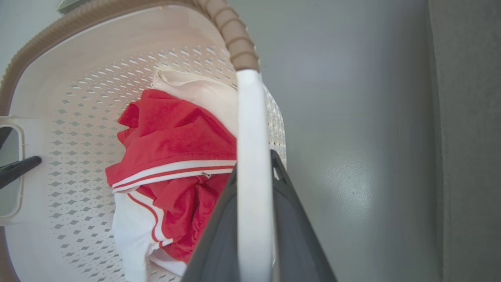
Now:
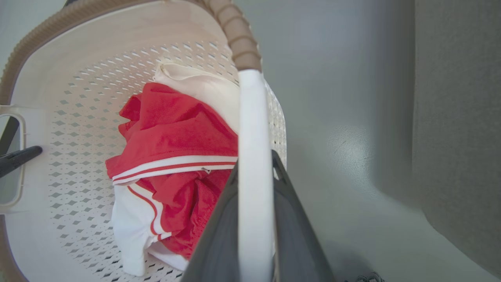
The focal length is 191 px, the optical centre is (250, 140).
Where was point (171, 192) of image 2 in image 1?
moved
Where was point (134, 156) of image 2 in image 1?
moved
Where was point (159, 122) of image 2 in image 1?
moved
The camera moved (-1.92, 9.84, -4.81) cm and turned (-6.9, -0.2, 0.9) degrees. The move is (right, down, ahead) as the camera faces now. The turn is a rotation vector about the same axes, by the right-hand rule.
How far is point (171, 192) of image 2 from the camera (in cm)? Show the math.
Same point in image 1: it moved, so can't triangulate
Estimated depth ≈ 16.3 cm
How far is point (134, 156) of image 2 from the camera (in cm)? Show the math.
Same point in image 1: it moved, so can't triangulate
Estimated depth ≈ 16.9 cm
